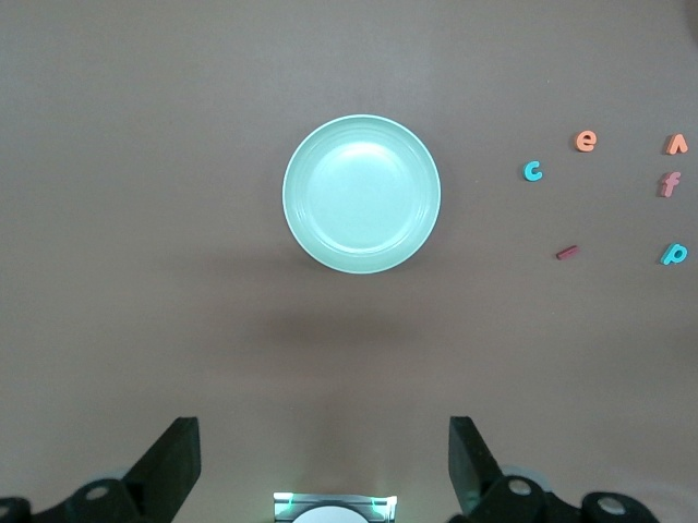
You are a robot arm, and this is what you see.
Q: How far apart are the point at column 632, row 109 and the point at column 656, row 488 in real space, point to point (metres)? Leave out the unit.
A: 0.598
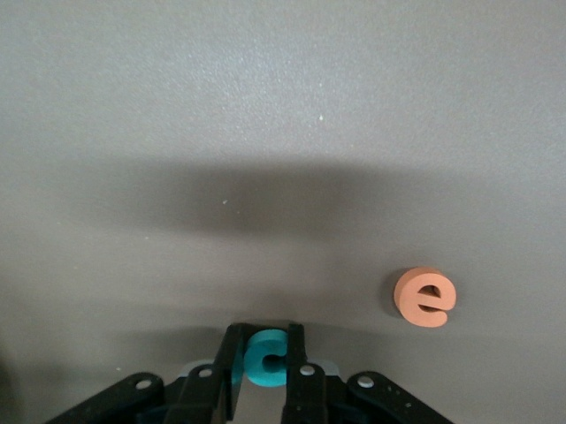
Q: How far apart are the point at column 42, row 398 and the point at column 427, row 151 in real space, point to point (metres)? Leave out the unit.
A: 0.212
